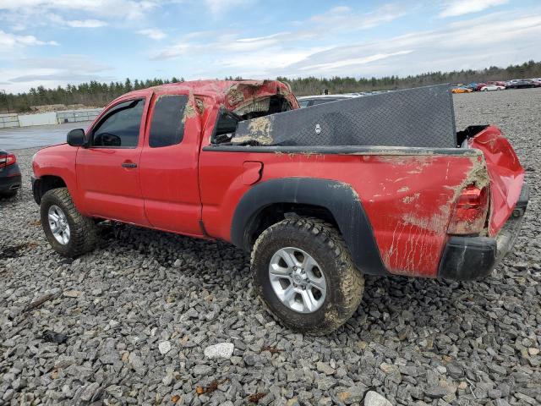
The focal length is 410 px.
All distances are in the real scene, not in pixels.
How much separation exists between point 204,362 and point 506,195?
2391 mm

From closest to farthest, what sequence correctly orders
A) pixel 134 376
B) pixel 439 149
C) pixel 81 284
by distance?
pixel 439 149
pixel 134 376
pixel 81 284

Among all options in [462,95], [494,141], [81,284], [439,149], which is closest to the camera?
[439,149]

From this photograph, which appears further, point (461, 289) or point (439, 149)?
point (461, 289)

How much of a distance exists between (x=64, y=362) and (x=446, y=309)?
2805mm

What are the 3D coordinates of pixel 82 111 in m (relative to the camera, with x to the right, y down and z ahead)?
(-20.98, -10.23, 46.12)

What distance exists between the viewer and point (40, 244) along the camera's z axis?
5.30 metres

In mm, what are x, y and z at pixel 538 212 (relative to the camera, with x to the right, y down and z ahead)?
(3326, 121, 5141)

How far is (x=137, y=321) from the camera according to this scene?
332 cm

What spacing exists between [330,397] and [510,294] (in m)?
1.89

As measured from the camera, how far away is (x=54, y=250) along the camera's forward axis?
4.98 meters

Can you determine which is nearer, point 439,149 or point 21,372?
point 439,149

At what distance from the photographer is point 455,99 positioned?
37.7m

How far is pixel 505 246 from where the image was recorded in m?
2.59

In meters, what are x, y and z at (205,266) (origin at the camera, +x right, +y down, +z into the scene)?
(-0.66, 0.64, 4.22)

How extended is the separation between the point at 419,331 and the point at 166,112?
2.76 m

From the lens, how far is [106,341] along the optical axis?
3.06m

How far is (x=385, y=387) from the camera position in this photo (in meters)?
2.44

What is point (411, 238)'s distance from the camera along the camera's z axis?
7.91 ft

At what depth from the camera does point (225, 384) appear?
8.37ft

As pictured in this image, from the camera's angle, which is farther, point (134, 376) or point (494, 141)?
point (494, 141)

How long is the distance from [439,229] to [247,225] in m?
1.39

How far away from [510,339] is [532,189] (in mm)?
4151
